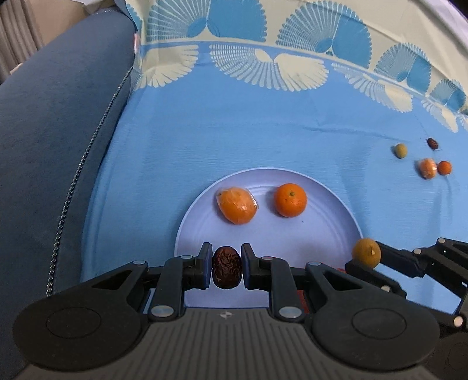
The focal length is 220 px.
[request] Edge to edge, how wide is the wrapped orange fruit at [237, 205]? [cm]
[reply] Approximately 3.6 cm.
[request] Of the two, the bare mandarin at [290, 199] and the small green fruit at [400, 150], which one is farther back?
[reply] The small green fruit is further.
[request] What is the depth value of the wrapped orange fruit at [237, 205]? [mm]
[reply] Somewhere near 215 mm.
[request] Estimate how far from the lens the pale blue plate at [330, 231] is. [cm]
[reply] Maybe 22.6 cm.
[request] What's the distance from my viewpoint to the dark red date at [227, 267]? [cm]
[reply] Its depth is about 12.3 cm.
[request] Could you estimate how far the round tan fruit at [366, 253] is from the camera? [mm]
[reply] I'd say 144 mm.
